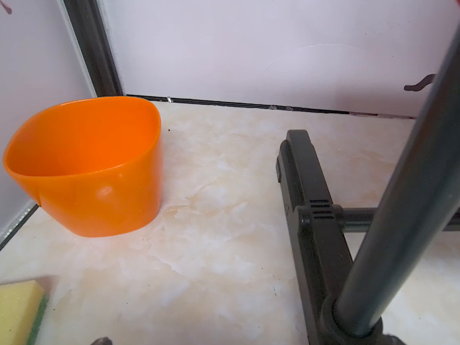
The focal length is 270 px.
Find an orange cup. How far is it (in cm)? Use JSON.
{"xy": [83, 153], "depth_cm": 27.3}
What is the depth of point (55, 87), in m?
0.359
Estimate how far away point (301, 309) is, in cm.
19.5
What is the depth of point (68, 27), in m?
0.370
